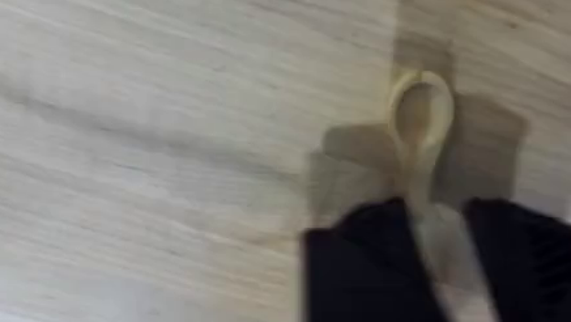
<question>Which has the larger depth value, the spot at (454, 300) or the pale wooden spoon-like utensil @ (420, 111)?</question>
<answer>the spot at (454, 300)</answer>
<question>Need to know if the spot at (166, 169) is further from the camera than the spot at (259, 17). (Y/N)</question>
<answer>Y</answer>
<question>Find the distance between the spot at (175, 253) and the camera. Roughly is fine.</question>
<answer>221 mm</answer>
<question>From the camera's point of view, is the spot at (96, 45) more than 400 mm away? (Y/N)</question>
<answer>N</answer>
